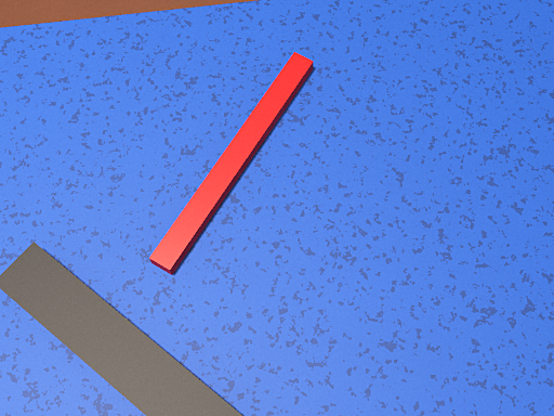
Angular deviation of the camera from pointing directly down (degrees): 24
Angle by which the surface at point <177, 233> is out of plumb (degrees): 90
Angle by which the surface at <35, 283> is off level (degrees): 0
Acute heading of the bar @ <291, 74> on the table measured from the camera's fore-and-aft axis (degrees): 30
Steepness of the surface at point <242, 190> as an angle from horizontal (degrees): 0
